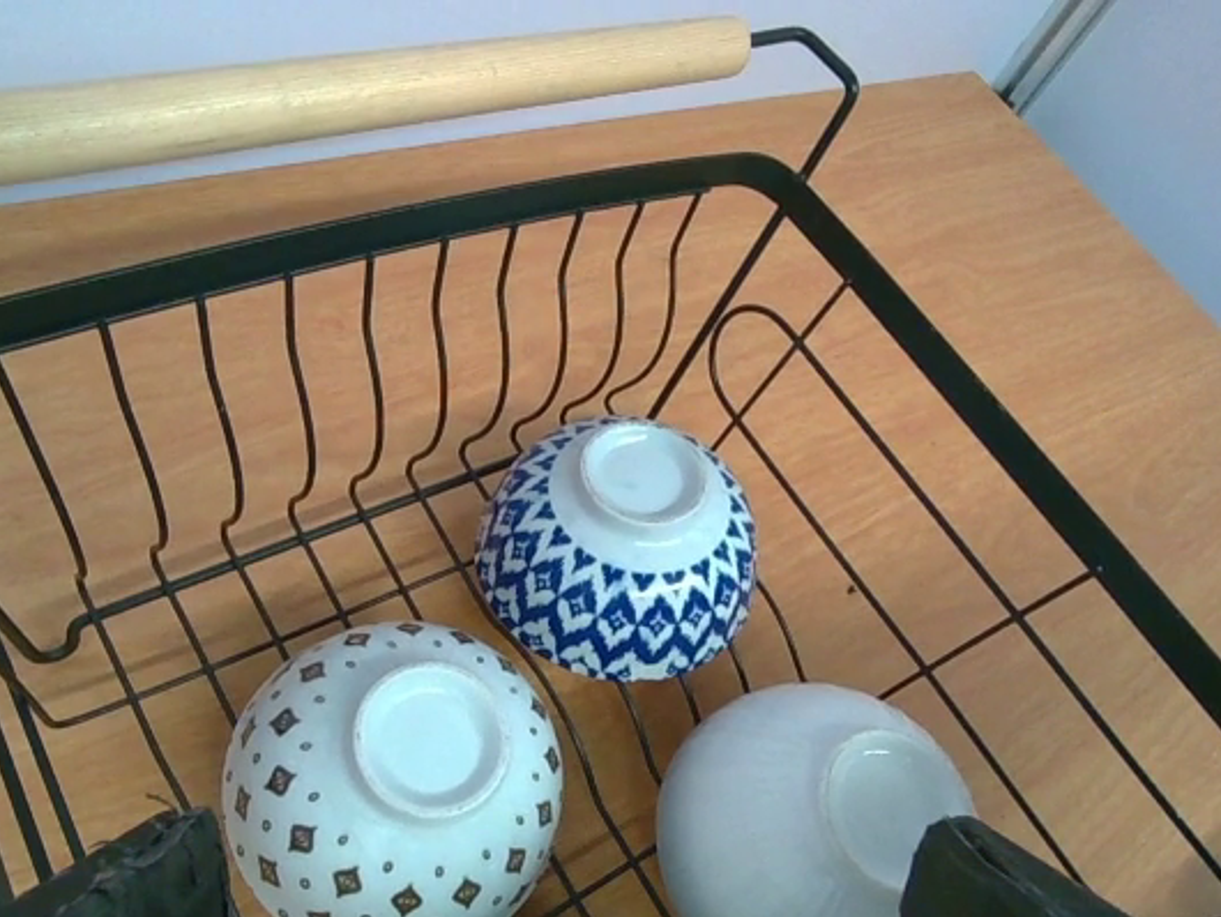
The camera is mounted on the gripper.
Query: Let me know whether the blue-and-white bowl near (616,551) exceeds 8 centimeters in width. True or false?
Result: True.
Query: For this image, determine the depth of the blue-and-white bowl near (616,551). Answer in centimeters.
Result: Maybe 32.2 centimeters.
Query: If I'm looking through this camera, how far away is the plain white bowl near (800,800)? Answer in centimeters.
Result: Estimated at 29.7 centimeters.
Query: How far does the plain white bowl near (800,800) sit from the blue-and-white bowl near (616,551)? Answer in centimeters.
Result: roughly 10.4 centimeters
